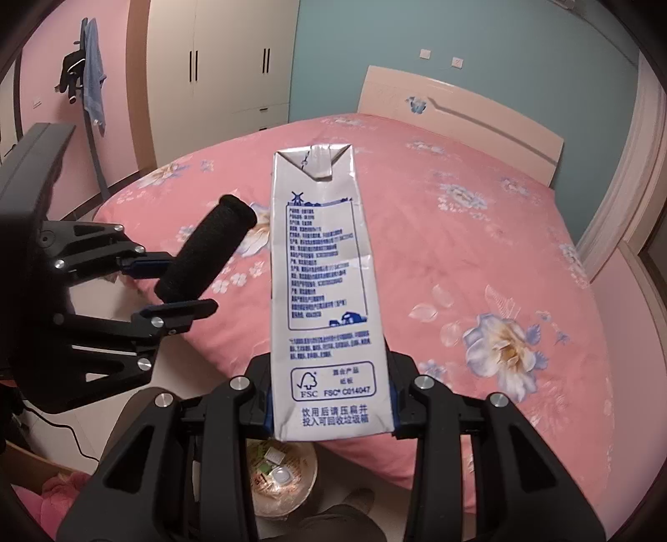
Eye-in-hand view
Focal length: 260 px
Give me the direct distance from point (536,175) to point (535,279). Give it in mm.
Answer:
1566 millimeters.
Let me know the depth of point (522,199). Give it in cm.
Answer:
106.3 centimeters.
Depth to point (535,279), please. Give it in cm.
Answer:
57.3 centimeters.
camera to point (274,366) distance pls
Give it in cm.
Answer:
7.6 centimeters.
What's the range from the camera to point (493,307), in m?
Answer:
0.478 meters.
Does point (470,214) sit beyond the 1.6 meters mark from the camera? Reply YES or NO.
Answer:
NO.
